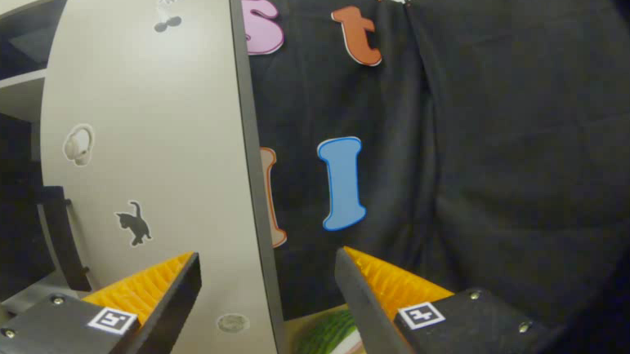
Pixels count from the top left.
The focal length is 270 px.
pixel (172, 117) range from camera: 240mm
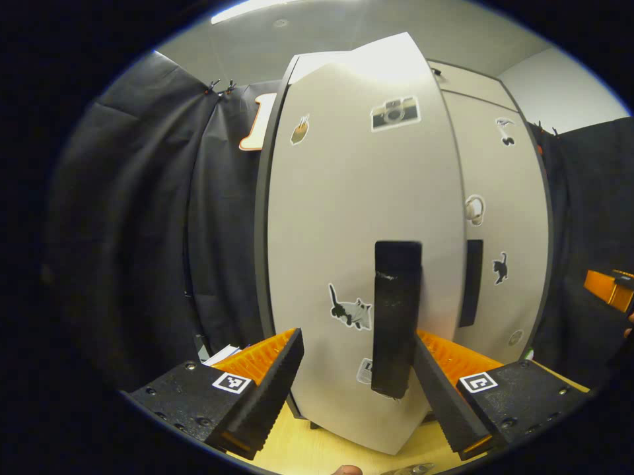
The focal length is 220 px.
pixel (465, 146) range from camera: 246mm
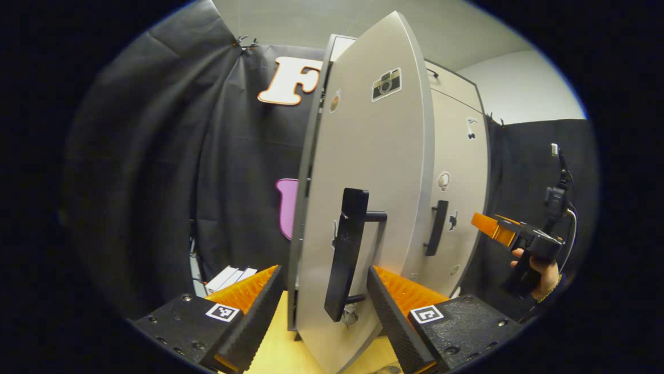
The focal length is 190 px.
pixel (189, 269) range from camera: 469mm
